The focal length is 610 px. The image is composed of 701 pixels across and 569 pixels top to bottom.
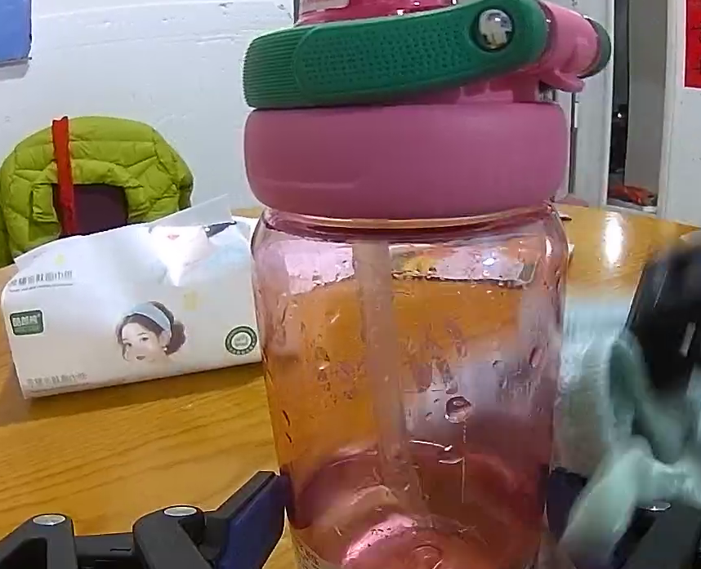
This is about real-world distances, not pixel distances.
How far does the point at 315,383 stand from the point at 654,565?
0.220 feet

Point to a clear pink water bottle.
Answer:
(408, 399)

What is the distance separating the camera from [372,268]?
0.101m

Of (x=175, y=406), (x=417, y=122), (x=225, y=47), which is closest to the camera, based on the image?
(x=417, y=122)

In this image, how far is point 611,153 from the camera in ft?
11.234

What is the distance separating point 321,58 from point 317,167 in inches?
0.71

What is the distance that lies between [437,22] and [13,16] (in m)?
1.985

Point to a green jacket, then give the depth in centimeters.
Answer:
(90, 178), 164.1 centimeters

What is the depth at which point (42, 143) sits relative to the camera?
5.220 ft

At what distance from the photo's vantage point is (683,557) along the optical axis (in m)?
0.074

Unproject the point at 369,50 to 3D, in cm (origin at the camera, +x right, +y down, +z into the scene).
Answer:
(0.2, -3.7, 9.0)

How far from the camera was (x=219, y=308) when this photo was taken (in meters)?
0.393

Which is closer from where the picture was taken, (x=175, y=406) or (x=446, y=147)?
(x=446, y=147)

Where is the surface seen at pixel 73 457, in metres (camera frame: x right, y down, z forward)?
(-0.157, 0.092, 0.305)

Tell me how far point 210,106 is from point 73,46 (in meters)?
0.564

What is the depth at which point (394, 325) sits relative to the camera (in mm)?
104

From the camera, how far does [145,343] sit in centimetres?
38.7

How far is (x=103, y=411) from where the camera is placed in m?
0.357

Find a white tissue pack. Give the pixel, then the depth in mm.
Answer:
(131, 317), 385 mm

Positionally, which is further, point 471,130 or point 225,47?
point 225,47
